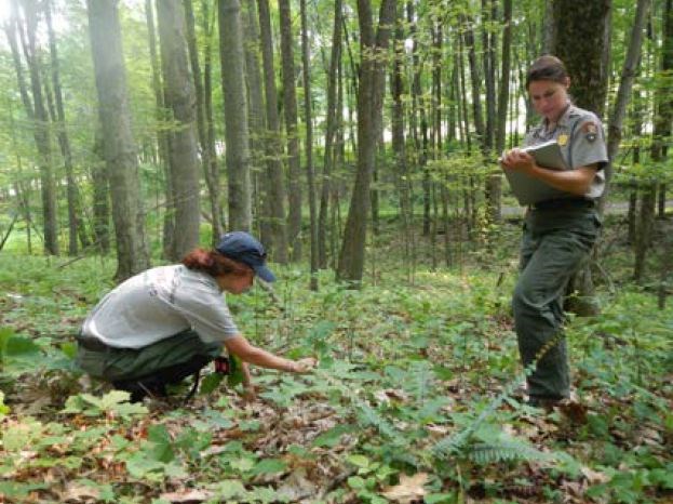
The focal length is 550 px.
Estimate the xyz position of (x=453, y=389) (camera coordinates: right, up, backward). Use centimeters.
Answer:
(76, -90, -361)

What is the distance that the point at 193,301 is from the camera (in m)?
3.14

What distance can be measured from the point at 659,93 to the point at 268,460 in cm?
1231

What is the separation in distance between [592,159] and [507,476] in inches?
69.2

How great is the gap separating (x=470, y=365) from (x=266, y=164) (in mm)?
12251

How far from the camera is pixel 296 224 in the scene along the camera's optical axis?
49.1ft

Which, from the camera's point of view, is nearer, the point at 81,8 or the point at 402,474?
the point at 402,474

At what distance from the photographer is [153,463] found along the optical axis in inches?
89.4

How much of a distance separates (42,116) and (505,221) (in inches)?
634

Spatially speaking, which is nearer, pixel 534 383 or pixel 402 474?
pixel 402 474

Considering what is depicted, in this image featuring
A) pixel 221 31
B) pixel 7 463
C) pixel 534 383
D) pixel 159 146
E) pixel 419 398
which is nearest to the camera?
pixel 7 463

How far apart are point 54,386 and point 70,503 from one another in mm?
1398

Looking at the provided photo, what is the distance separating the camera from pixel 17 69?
16.6 m

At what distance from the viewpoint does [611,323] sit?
12.2ft

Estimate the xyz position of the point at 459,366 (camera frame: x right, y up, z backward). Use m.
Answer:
(0.92, -0.85, -4.11)

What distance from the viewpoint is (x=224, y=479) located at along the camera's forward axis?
233 cm

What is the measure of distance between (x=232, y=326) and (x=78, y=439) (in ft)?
3.14

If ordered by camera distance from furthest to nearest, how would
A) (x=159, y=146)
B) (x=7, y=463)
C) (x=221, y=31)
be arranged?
(x=159, y=146) → (x=221, y=31) → (x=7, y=463)

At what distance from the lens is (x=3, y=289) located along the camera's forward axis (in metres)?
7.29

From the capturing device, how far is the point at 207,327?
313 centimetres

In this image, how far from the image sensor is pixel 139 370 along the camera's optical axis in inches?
127

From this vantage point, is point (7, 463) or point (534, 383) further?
point (534, 383)

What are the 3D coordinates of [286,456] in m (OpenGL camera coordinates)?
(-0.22, -0.92, -2.49)
